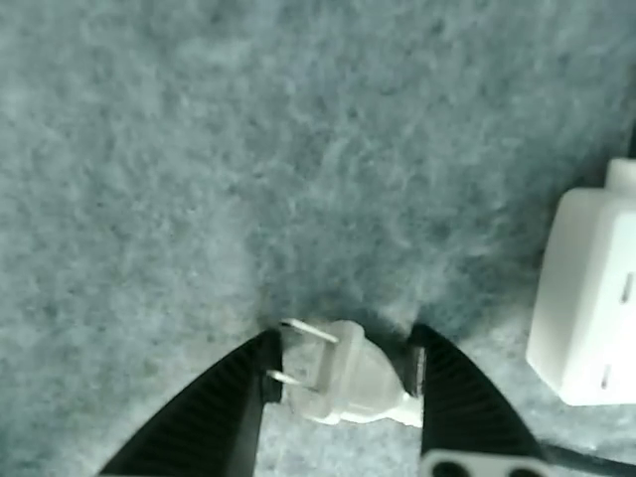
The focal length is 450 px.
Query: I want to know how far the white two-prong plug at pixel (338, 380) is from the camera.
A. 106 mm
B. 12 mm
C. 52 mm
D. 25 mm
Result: A. 106 mm
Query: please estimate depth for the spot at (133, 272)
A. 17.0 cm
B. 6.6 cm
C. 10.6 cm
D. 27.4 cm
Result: C. 10.6 cm
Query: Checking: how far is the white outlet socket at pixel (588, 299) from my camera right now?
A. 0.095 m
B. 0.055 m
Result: A. 0.095 m
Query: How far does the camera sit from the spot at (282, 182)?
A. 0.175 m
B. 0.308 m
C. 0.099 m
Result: C. 0.099 m
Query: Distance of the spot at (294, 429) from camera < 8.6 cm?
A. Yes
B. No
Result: B. No
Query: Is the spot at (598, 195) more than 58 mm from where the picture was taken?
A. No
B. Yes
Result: B. Yes
